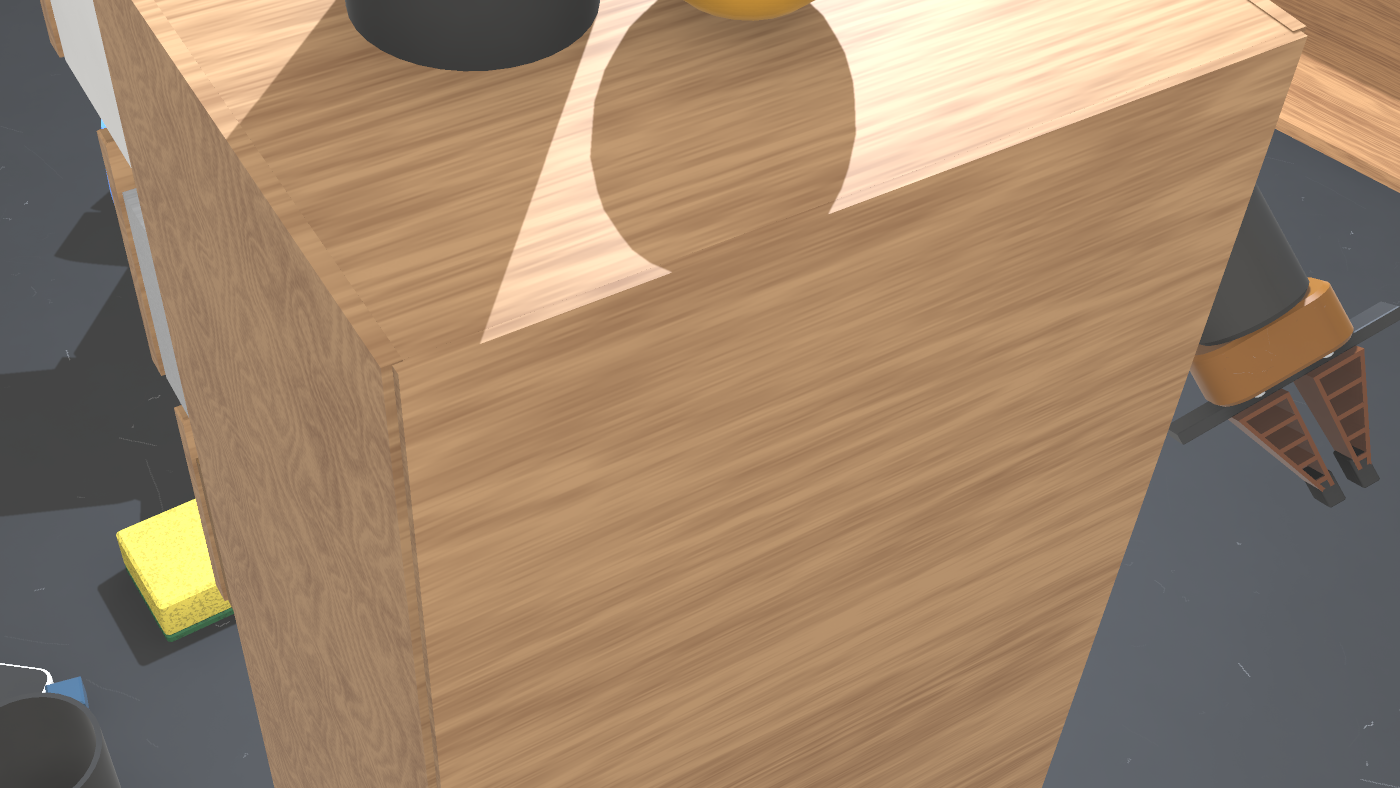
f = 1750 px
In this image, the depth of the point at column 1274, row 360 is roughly thirty inches.
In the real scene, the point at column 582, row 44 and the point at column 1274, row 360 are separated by fifteen inches, point to point.
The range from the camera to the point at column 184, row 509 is forty-two inches.
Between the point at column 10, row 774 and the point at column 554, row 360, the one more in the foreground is the point at column 554, row 360.
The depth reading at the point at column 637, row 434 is nineteen inches.
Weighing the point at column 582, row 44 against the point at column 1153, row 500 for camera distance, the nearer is the point at column 582, row 44.
